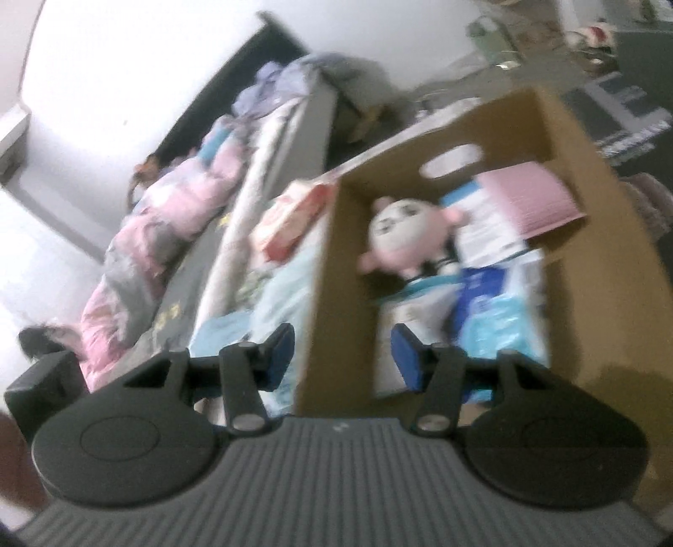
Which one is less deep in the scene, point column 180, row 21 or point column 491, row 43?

point column 491, row 43

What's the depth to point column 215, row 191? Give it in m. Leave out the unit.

1.00

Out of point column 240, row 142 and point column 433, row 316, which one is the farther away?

point column 240, row 142

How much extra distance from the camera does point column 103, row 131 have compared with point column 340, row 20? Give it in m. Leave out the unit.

0.61

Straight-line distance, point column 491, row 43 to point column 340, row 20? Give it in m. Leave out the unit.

0.86

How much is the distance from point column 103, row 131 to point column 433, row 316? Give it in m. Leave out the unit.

3.09

